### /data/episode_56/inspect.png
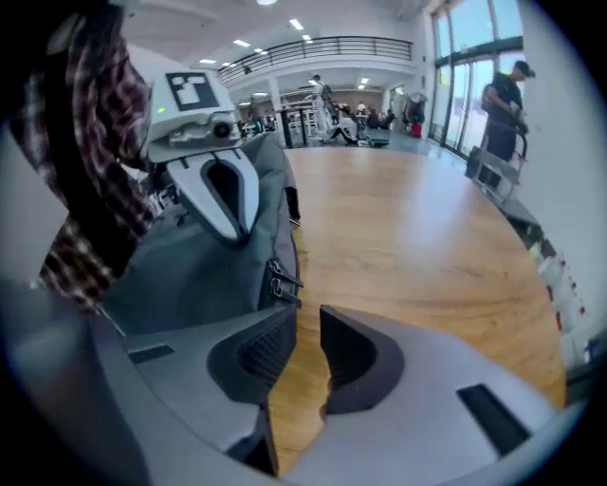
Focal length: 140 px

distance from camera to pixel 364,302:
15.3 centimetres.
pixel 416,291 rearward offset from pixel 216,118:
3.8 centimetres.
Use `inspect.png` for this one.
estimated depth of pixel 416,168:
42.5 centimetres.
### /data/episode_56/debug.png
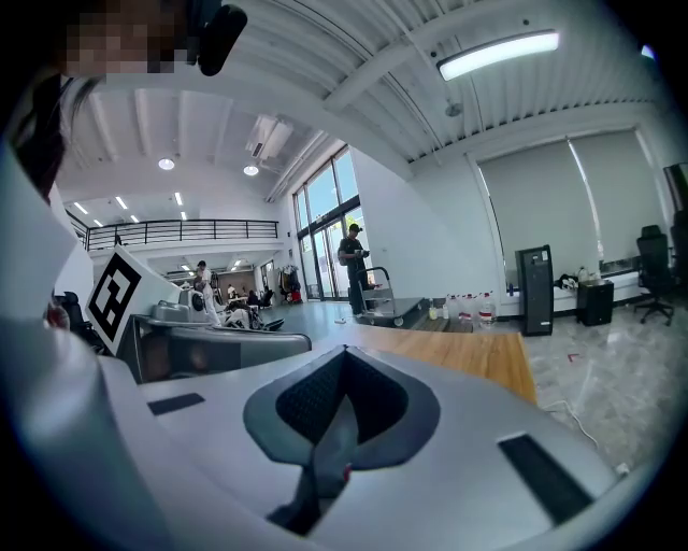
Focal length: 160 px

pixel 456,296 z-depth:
233.0 centimetres.
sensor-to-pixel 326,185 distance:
490.9 centimetres.
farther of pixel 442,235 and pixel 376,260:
Pixel 376,260.
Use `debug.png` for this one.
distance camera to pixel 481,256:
211.2 centimetres.
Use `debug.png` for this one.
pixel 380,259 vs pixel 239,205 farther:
Pixel 239,205.
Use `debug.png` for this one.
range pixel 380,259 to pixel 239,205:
587.0 centimetres.
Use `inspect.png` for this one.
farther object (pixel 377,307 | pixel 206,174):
Pixel 377,307.
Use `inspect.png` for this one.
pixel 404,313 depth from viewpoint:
13.7 centimetres.
